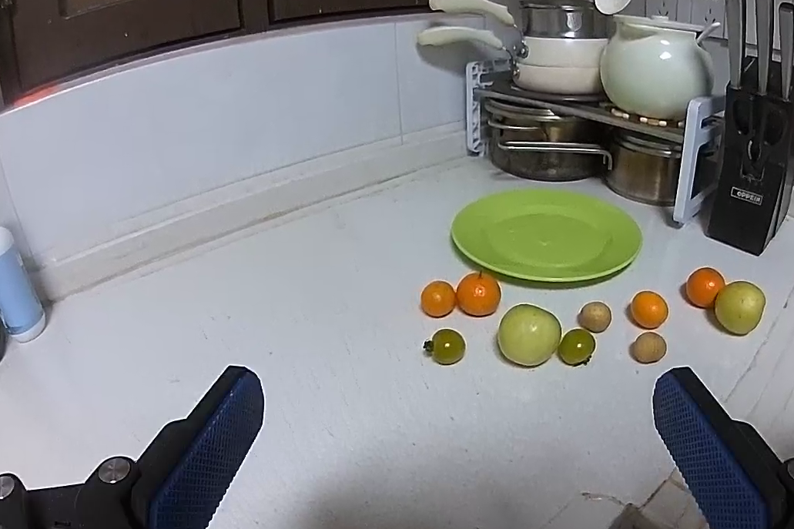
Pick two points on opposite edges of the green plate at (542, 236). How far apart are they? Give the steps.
Real size ≈ 21.8 cm
Edge pixels: (451, 236), (641, 236)
Size in pixels = 641 - 451 = 190 px
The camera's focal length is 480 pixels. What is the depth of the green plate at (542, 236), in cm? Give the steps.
Distance = focal length * real size / size in pixels = 480 * 21.8 / 190 = 55.1 cm
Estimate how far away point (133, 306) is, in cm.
44.4
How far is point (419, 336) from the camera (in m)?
0.407
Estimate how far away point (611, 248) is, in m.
0.516
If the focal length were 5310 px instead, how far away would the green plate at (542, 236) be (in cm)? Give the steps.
Distance = focal length * real size / size in pixels = 5310 * 21.8 / 190 = 609.3 cm
